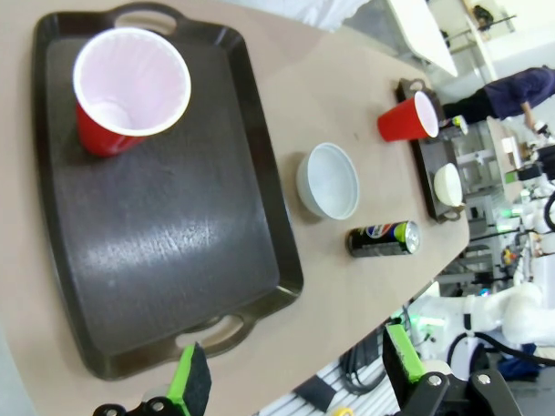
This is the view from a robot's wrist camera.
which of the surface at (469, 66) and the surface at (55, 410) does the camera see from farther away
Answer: the surface at (469, 66)
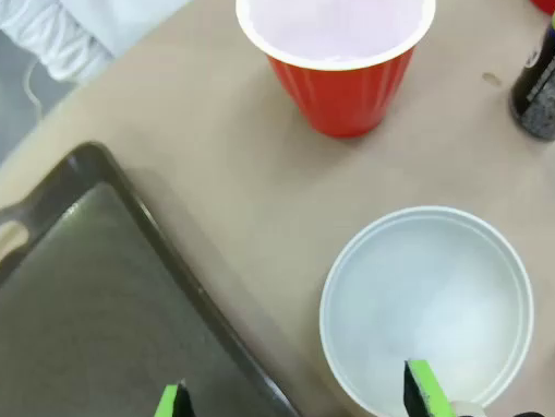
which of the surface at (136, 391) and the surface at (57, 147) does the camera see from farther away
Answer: the surface at (57, 147)
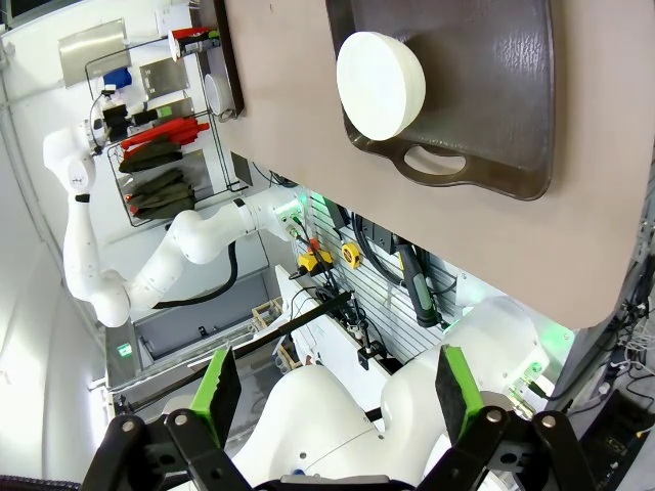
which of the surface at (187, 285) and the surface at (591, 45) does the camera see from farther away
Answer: the surface at (187, 285)
